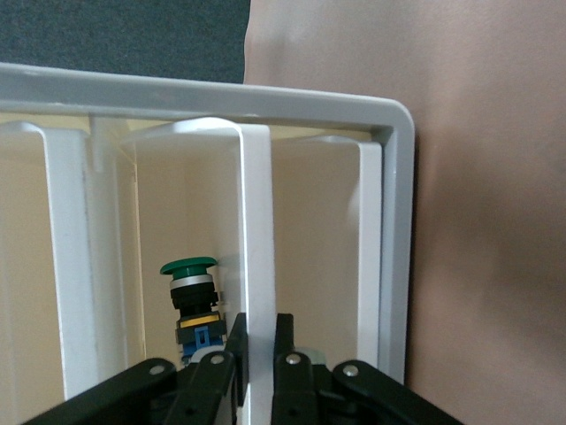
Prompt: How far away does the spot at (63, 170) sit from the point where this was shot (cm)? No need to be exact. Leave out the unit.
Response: 13

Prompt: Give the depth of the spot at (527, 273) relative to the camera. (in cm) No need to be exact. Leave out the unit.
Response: 12

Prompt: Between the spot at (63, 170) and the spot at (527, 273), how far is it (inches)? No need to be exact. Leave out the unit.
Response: 7

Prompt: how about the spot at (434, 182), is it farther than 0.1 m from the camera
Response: yes

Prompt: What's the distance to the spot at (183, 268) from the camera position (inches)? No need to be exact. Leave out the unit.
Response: 9

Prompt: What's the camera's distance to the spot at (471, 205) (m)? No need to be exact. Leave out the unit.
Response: 0.14

